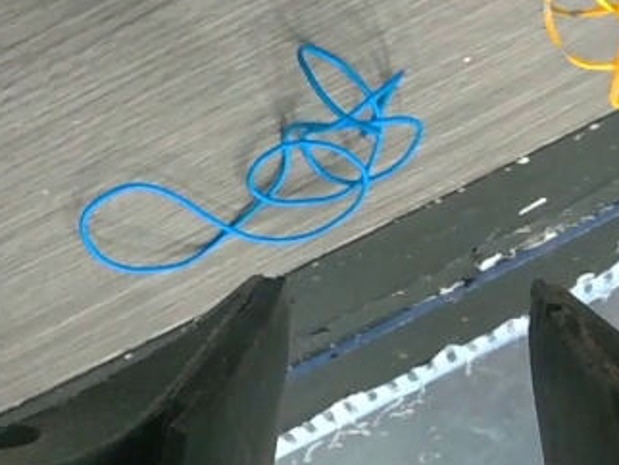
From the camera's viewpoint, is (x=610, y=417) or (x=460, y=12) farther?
(x=460, y=12)

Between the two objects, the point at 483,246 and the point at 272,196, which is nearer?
the point at 272,196

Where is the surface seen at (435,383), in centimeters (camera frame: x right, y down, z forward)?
(6.5, 7.7, 38.3)

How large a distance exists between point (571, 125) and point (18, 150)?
187 millimetres

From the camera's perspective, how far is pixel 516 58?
243 millimetres

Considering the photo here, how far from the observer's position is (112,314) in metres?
0.279

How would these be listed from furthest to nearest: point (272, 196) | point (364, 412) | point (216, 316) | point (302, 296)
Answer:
point (364, 412) > point (302, 296) > point (272, 196) > point (216, 316)

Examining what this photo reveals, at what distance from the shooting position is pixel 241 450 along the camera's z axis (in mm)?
117

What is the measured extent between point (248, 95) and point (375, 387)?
18.8 centimetres

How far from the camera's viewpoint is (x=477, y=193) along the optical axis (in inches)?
11.32

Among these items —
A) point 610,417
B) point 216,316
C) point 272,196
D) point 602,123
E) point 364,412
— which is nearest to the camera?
point 610,417

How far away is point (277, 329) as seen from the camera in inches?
5.64

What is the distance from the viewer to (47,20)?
0.193m

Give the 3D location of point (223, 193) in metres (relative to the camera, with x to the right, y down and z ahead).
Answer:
(-0.027, -0.013, 0.251)

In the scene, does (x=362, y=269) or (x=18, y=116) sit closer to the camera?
(x=18, y=116)

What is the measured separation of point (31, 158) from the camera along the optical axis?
222mm

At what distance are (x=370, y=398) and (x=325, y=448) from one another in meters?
0.041

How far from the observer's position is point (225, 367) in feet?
0.350

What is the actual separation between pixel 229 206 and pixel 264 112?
0.128 feet

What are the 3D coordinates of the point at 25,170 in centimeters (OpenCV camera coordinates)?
(-7.8, -1.8, 22.4)

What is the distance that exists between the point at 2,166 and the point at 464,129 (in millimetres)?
144

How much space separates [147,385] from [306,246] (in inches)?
7.46

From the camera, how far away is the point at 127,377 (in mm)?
97
